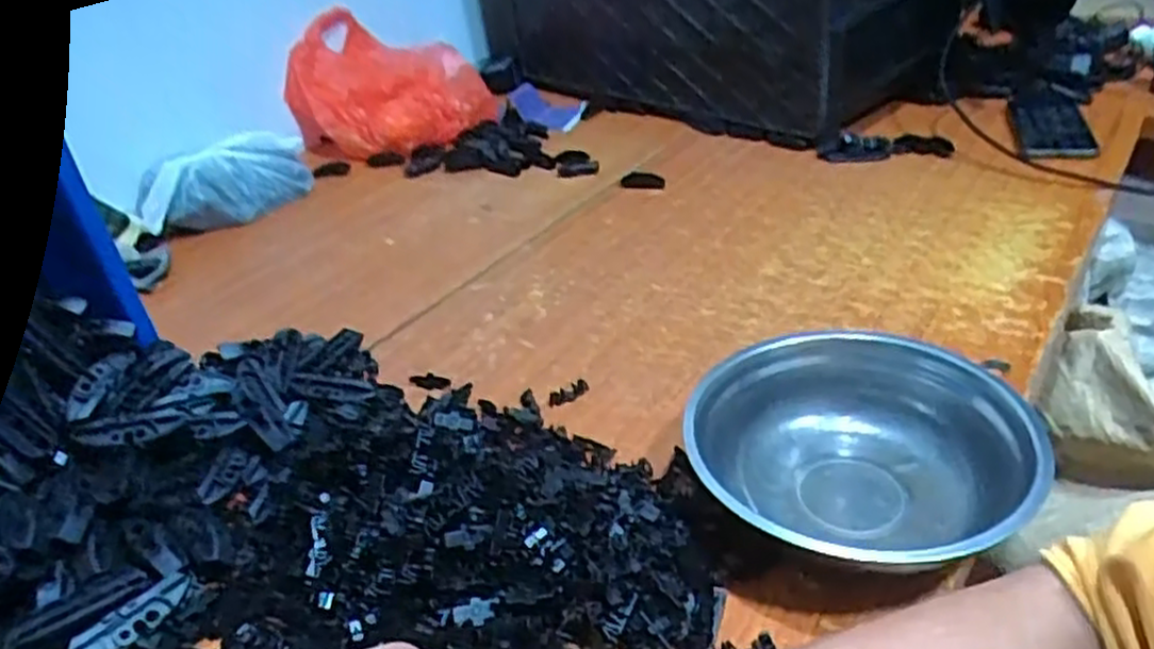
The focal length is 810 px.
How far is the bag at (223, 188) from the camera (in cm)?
101.0
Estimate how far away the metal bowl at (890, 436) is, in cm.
50.3
